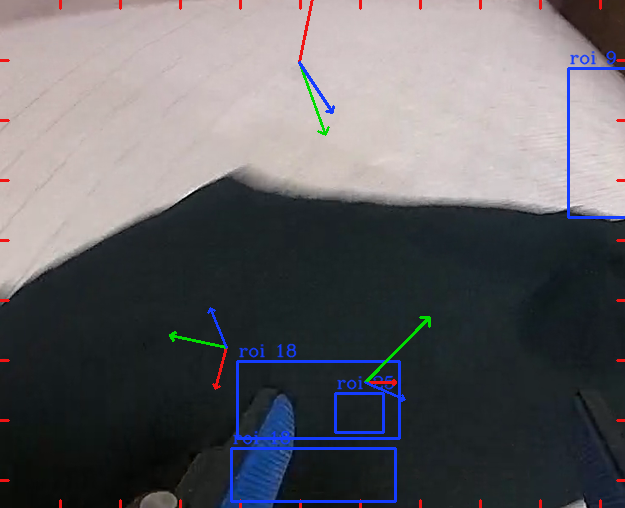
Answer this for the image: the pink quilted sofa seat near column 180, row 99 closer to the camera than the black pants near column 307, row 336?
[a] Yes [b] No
[b]
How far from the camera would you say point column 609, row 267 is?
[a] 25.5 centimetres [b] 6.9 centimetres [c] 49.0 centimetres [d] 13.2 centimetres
[a]
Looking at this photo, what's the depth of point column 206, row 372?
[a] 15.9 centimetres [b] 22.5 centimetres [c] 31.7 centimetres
[b]
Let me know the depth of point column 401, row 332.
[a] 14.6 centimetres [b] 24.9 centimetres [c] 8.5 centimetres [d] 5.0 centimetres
[b]
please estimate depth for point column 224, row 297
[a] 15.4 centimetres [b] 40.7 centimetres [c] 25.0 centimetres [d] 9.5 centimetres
[c]
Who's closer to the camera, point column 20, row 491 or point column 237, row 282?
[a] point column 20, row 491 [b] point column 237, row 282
[a]
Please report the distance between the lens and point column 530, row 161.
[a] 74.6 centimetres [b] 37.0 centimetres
[b]
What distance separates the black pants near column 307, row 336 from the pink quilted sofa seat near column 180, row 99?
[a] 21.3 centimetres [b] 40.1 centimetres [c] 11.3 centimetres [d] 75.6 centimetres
[a]
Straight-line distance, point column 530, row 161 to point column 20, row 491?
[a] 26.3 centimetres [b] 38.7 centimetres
[b]
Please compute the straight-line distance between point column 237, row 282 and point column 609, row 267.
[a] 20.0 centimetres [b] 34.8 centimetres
[a]
